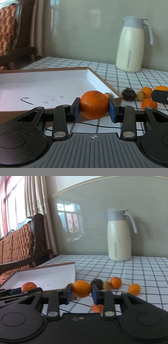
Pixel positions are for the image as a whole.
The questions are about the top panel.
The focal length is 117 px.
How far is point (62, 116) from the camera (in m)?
0.081
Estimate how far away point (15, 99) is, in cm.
25.1
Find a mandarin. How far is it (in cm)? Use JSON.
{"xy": [94, 104], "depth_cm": 12.3}
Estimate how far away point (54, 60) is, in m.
0.646
